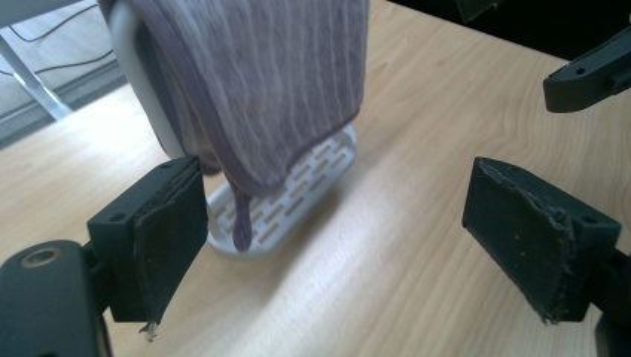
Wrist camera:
In this photo, of the spot at (234, 17) and the spot at (476, 73), the more distant one is the spot at (476, 73).
The spot at (286, 338) has a depth from the camera of 0.21 m.
The cloth at (274, 82) has a depth from the camera of 0.18 m.
